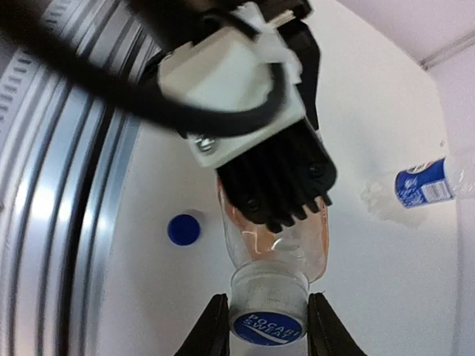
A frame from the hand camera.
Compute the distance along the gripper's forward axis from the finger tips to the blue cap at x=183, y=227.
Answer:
0.144 meters
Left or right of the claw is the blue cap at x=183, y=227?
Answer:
left
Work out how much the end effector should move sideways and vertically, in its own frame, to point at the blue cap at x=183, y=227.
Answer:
0.077 meters left; 0.076 meters down
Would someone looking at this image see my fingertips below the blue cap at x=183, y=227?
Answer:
yes
